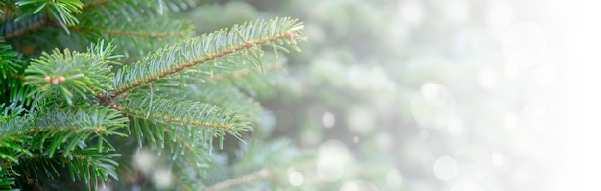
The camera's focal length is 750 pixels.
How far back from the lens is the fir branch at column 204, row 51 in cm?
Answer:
65.3cm
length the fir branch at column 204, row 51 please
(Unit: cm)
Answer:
17.0cm
